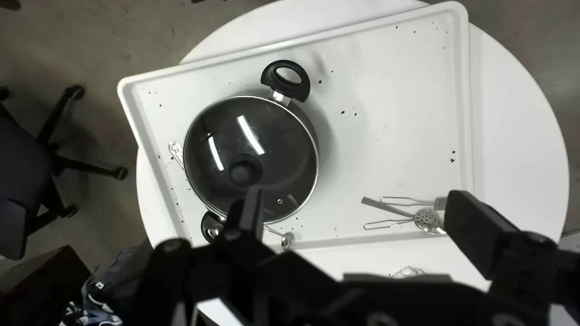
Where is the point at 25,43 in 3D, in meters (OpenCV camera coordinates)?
(-1.181, -0.538, 1.479)

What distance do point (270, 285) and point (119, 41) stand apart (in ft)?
5.262

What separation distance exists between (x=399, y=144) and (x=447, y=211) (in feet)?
1.663

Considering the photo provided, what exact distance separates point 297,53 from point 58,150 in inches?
63.19

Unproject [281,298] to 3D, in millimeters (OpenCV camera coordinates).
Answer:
(-3, 36, 89)

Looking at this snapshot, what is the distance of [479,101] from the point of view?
0.588 meters

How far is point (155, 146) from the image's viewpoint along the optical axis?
73.0 cm

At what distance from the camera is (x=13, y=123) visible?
117.8cm

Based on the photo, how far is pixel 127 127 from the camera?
1576 millimetres

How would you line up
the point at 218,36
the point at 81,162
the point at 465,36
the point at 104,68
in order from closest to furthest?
the point at 465,36
the point at 218,36
the point at 104,68
the point at 81,162

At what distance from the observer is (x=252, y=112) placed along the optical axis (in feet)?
2.145

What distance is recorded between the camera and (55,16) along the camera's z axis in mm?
1411

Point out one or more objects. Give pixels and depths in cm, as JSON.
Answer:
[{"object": "bare tray", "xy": [394, 112], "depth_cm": 62.3}, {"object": "lid", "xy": [285, 154], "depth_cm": 68.4}]

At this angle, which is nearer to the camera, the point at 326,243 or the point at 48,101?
the point at 326,243

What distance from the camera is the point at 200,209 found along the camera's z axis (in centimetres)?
77.7

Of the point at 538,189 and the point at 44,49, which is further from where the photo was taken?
the point at 44,49

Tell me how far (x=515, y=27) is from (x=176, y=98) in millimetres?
1182

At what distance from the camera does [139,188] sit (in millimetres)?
787
